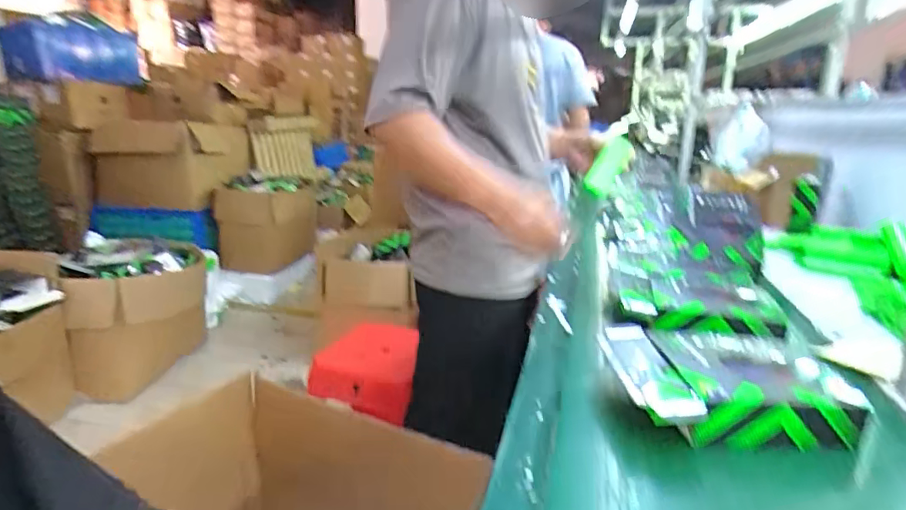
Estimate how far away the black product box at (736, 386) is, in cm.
61.3
